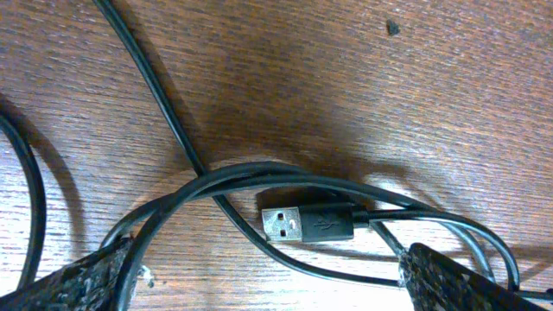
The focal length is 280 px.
Q: What would it take, sideways and vertically, for the arm to point at the black USB plug (mm)?
A: right by 15 millimeters / up by 10 millimeters
